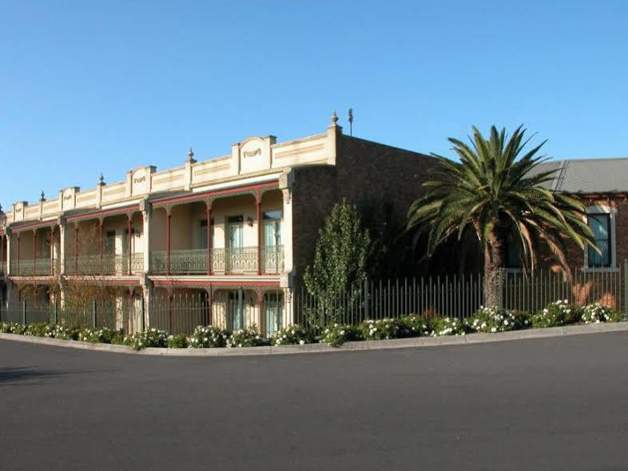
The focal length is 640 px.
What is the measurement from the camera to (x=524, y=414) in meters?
7.32

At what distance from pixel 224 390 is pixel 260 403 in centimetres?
138

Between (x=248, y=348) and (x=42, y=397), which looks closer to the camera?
(x=42, y=397)

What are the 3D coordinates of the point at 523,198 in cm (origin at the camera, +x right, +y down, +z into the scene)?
(570, -101, 1732)

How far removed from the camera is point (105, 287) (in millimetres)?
26269

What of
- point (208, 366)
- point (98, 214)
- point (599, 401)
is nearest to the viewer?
point (599, 401)

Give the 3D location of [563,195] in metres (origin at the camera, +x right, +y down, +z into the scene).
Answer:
(7.24, -1.15, 18.46)

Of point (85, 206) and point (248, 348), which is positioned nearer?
point (248, 348)

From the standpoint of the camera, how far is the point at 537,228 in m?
18.2

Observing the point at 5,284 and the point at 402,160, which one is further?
the point at 5,284

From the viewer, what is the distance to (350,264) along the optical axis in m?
18.0

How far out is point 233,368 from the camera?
12596 mm

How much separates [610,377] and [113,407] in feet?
23.5

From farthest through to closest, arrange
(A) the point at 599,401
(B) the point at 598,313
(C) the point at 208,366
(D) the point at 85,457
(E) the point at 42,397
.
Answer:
(B) the point at 598,313 > (C) the point at 208,366 > (E) the point at 42,397 > (A) the point at 599,401 > (D) the point at 85,457

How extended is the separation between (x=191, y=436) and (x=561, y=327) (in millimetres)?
10494

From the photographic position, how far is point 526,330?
577 inches

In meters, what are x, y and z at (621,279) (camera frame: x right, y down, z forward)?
(9.70, 1.40, 20.11)

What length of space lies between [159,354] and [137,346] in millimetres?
869

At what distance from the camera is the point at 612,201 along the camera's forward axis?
837 inches

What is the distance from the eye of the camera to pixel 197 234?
2524 centimetres

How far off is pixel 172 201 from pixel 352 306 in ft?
26.7

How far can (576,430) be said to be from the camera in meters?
6.55

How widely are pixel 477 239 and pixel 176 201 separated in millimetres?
10417
